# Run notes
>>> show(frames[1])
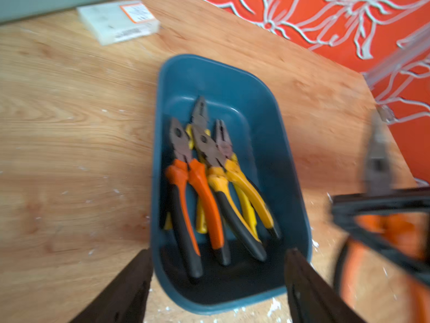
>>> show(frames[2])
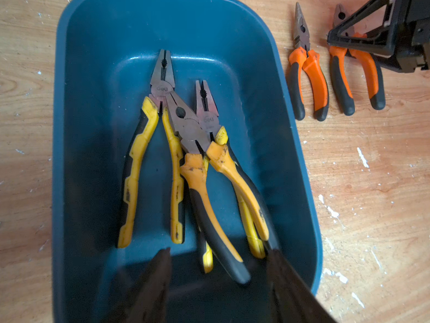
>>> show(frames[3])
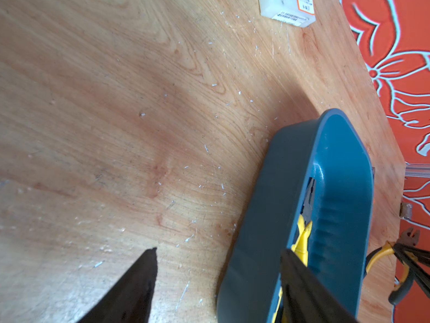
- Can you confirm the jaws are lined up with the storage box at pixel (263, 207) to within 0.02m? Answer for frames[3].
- no
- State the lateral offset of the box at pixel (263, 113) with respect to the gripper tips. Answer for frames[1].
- right 0.070m
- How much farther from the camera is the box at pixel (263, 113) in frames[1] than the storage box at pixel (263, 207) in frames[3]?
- 0.096m
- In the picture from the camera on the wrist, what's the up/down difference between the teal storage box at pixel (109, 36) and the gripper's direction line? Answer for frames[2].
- up 0.101m
